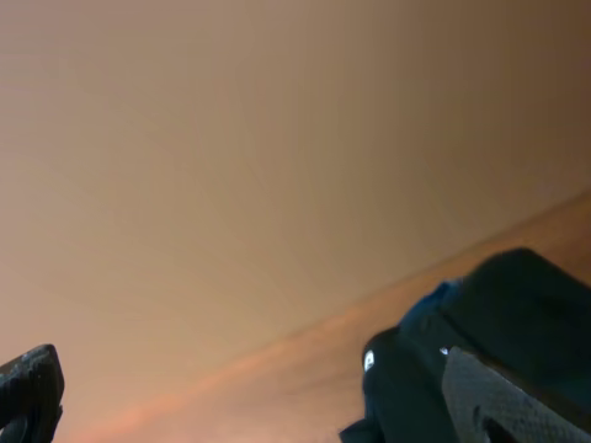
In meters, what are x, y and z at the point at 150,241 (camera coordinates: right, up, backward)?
(-0.199, -0.028, -0.533)

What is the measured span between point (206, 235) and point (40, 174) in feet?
0.72

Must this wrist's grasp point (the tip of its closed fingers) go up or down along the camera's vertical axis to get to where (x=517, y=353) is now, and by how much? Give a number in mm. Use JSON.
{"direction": "down", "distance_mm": 54}

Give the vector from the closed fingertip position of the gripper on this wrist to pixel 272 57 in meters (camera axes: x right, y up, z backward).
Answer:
(-0.016, 0.201, -0.308)

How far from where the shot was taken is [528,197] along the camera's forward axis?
1.686ft

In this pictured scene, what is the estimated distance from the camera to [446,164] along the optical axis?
48.5 centimetres

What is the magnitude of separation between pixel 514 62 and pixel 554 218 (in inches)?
7.47

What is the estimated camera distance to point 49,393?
0.09m

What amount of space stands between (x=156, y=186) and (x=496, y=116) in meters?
0.40

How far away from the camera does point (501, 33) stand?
0.40 metres

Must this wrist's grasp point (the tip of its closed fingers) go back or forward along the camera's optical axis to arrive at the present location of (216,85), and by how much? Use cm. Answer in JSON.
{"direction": "forward", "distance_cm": 32.1}

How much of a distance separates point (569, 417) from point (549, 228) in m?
0.49

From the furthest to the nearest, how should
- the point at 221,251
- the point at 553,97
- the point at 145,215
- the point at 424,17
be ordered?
the point at 221,251, the point at 145,215, the point at 553,97, the point at 424,17

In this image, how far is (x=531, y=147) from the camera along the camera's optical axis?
1.563 feet

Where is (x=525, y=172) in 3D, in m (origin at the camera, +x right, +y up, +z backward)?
(0.271, 0.058, -0.495)

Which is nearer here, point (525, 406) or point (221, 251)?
point (525, 406)

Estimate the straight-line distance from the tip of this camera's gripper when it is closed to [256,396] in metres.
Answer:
0.58

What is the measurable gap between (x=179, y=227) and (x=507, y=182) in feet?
1.36

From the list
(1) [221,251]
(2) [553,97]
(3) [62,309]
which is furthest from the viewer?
(3) [62,309]

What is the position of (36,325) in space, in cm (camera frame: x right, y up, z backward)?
(-42.5, -17.1, -61.7)

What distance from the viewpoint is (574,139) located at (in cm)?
47.3

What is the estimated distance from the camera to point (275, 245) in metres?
0.55

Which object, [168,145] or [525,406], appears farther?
[168,145]

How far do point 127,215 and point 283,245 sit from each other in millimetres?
211

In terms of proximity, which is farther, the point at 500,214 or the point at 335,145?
the point at 500,214

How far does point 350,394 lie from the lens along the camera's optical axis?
0.51 m

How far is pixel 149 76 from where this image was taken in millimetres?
406
